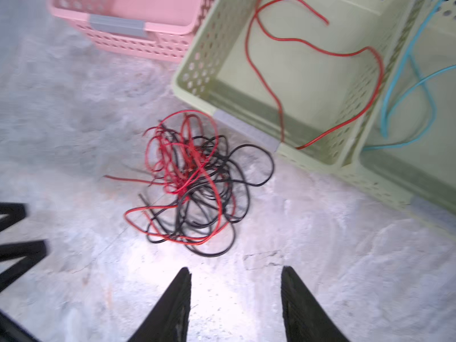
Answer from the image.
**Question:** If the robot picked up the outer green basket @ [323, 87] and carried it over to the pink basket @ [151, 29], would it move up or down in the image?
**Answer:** up

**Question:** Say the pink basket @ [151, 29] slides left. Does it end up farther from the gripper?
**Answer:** yes

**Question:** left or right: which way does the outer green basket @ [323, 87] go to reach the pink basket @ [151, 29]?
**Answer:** left

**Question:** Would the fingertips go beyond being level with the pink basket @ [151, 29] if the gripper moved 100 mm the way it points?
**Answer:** no

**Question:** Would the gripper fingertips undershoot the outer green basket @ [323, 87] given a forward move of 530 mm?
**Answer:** no

